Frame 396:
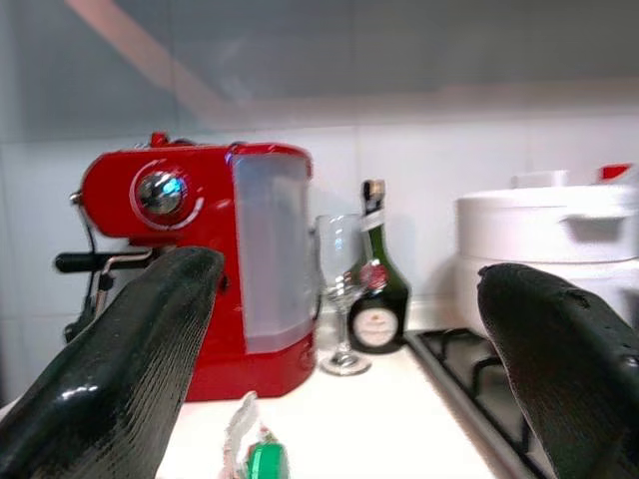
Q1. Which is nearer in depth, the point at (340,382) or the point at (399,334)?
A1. the point at (340,382)

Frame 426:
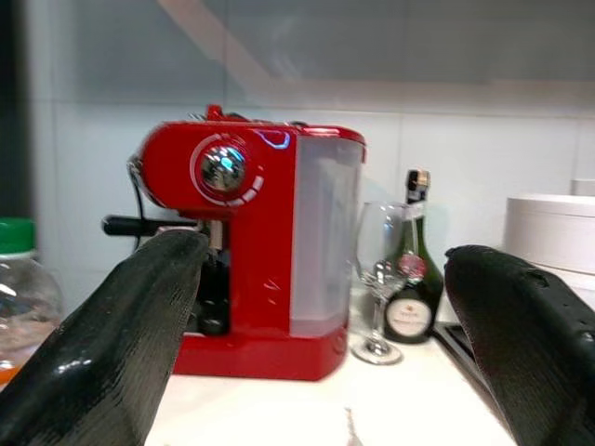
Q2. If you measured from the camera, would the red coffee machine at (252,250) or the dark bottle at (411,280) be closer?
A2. the red coffee machine

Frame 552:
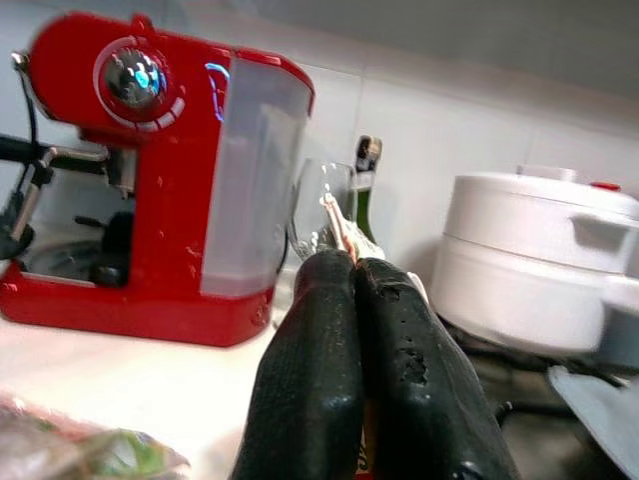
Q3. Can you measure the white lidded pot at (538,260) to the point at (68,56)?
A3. 456 millimeters

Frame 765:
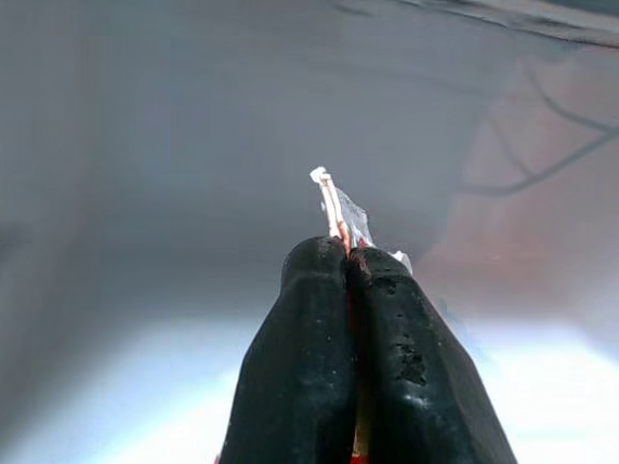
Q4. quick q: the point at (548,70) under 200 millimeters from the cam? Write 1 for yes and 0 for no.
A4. 0

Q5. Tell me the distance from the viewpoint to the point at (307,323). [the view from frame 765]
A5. 65 millimeters

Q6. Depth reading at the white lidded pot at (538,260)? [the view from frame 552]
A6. 388 millimeters

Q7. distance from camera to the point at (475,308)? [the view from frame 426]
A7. 87 millimeters

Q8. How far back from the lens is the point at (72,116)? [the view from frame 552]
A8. 336 millimeters

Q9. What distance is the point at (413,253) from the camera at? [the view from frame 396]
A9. 655 millimeters

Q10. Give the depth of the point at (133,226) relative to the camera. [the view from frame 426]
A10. 478 millimeters

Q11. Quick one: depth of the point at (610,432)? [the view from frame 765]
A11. 257 millimeters

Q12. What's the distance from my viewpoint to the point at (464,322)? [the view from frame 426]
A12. 94 millimeters

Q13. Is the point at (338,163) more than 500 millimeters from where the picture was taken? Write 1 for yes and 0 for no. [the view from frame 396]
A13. 1

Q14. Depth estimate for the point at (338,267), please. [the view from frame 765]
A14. 82 millimeters

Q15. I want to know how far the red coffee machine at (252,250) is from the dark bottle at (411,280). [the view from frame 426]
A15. 228 millimeters

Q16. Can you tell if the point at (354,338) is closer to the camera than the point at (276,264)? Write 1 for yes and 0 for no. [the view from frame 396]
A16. 0

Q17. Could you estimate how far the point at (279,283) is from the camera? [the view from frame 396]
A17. 443 millimeters

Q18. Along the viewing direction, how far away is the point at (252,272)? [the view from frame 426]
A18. 395 millimeters

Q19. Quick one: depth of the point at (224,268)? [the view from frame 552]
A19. 377 millimeters

